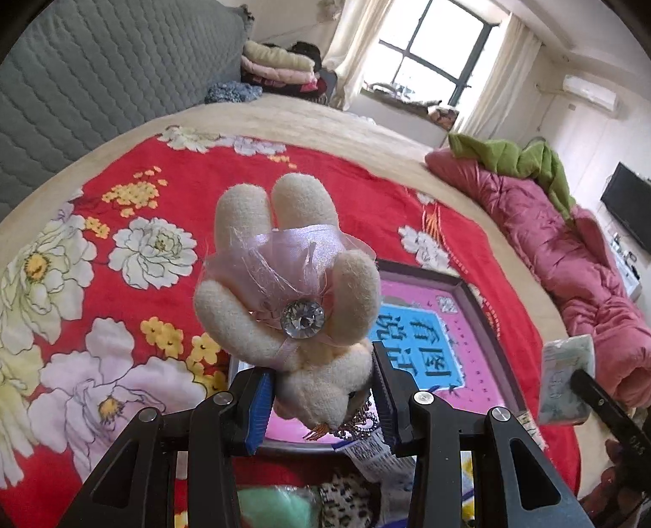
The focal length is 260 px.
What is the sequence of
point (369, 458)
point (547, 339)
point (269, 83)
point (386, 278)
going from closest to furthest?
point (369, 458) → point (386, 278) → point (547, 339) → point (269, 83)

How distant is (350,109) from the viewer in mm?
2371

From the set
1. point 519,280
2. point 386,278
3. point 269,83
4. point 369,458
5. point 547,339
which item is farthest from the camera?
point 269,83

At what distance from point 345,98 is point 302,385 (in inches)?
101.98

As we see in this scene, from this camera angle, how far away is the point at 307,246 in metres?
0.085

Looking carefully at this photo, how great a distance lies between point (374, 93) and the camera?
229.1 cm

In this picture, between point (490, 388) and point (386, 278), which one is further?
point (386, 278)

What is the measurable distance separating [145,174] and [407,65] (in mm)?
3580

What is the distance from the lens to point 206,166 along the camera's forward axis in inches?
15.89

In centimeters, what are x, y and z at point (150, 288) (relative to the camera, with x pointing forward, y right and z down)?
(20.9, -16.6, 2.1)

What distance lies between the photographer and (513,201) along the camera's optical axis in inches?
30.49

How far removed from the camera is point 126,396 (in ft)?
0.439

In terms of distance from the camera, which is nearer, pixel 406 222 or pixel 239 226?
pixel 239 226

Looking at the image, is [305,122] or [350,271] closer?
[350,271]

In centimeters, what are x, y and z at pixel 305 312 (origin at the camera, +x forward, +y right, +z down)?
(8.7, -0.7, 1.6)

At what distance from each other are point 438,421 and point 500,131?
3501 mm

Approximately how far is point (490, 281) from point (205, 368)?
1.634 ft

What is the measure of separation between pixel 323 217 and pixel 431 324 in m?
0.272

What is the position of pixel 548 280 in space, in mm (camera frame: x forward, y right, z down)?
(597, 692, 36)

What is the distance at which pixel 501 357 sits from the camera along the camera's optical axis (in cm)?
25.9

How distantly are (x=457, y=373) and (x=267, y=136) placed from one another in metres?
0.688

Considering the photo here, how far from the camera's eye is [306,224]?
0.285ft

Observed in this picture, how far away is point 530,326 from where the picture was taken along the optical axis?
0.378 metres
